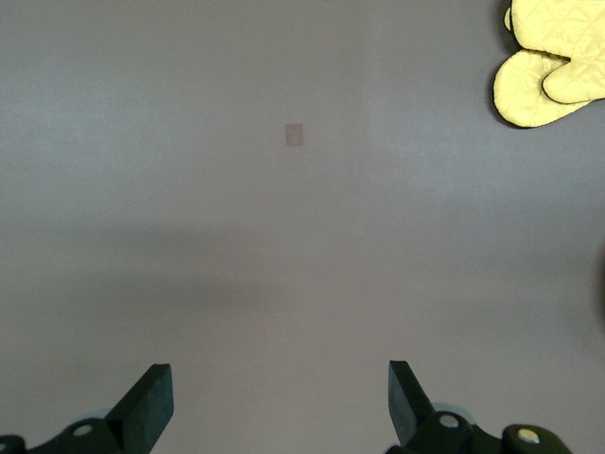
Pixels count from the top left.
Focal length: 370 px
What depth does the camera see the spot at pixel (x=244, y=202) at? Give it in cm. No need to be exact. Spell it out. fifty centimetres
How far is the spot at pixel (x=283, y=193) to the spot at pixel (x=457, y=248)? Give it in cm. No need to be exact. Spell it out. twenty-five centimetres
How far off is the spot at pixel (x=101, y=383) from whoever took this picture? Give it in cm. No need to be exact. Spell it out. fifty-four centimetres
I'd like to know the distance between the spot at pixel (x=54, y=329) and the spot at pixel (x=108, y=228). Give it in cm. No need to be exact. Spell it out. eighteen centimetres
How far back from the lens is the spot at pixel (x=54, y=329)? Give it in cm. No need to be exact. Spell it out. fifty-three centimetres
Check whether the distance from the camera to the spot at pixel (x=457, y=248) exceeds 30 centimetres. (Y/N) Y
